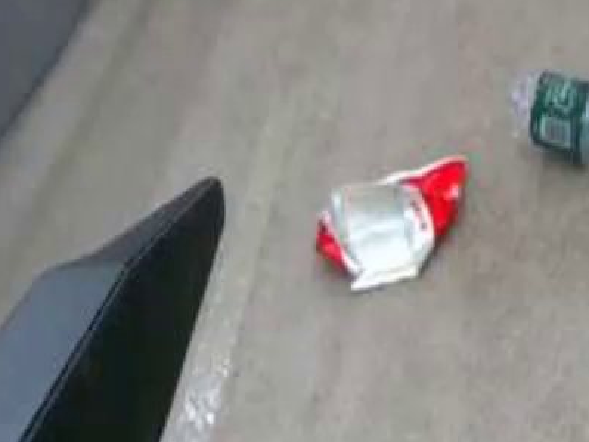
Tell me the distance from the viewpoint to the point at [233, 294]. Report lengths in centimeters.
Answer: 81.4 centimetres
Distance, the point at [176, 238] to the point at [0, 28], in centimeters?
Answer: 121.3 centimetres
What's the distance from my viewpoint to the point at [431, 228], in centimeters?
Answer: 70.4 centimetres
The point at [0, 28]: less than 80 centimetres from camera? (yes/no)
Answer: No
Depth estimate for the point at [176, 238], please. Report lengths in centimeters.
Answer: 11.0 centimetres
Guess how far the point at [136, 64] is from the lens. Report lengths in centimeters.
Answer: 119.5 centimetres
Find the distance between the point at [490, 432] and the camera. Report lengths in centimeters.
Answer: 58.8 centimetres
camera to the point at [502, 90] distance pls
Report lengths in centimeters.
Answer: 80.3 centimetres
